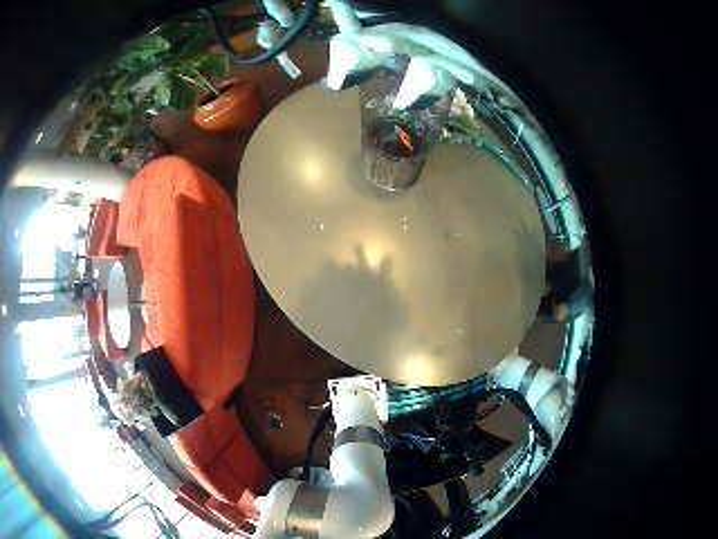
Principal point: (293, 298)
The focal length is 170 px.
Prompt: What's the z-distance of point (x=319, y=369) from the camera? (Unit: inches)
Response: 41.7in

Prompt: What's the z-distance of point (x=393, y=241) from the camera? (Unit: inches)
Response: 10.3in

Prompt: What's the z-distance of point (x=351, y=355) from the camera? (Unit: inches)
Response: 11.7in

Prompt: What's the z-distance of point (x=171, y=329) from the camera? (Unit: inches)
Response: 24.9in

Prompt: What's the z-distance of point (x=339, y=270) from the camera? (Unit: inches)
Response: 11.7in

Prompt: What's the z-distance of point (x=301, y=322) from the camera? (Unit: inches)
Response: 12.7in

